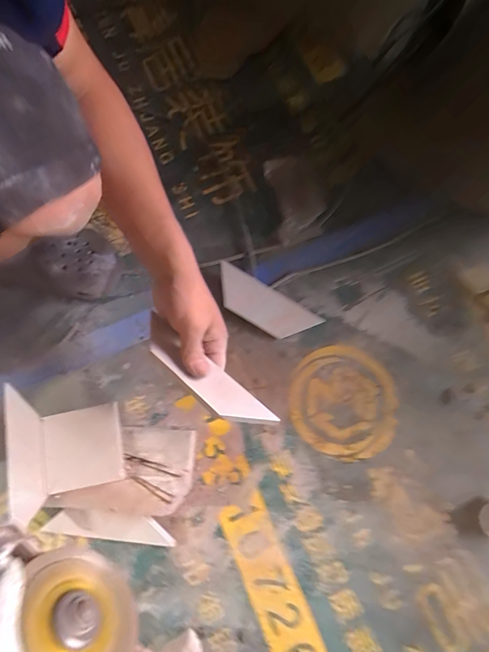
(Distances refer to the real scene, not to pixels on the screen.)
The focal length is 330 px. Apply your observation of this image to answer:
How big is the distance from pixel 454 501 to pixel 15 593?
1.674 feet

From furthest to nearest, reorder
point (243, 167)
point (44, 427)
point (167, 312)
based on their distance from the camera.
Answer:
point (243, 167) → point (44, 427) → point (167, 312)

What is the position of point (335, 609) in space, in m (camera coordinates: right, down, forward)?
(0.122, 0.378, 0.445)

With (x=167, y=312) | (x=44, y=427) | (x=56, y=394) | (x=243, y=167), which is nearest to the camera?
(x=167, y=312)

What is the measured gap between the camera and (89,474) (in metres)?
0.429

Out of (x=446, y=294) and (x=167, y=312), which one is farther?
(x=446, y=294)

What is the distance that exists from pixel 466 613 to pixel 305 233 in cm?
59.0

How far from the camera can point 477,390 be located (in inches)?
19.95

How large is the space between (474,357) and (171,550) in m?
0.527

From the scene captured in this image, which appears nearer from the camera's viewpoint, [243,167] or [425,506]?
[425,506]

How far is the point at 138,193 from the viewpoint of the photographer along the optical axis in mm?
364

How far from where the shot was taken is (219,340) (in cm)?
36.6

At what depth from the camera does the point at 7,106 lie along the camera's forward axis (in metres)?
0.171

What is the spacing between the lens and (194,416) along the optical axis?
1.641ft

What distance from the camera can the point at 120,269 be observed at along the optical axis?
55.2 cm

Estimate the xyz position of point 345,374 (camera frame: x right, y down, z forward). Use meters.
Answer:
(0.154, 0.074, 0.509)

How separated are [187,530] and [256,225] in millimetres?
471

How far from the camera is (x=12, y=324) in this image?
20.81 inches

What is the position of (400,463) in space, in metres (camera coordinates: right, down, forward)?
(0.224, 0.198, 0.480)

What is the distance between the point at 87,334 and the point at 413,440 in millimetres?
517

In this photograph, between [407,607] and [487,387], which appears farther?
[487,387]

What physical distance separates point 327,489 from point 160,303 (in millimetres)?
353

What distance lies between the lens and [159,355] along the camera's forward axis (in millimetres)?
352
